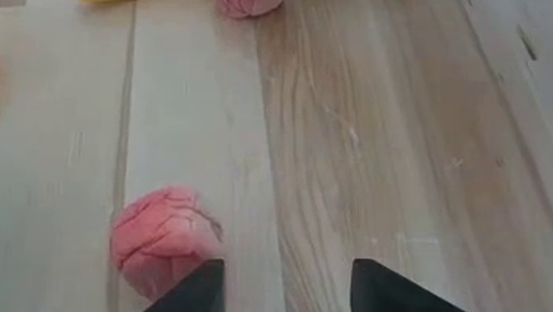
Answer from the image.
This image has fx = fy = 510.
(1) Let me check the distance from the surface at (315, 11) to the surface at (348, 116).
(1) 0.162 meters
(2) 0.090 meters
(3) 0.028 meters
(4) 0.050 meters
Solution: 4
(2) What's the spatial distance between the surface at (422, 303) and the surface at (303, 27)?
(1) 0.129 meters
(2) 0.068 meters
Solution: 1
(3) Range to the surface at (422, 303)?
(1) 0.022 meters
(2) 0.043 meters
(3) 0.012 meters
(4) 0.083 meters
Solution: 4
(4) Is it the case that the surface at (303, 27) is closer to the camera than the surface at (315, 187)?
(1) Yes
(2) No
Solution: 2
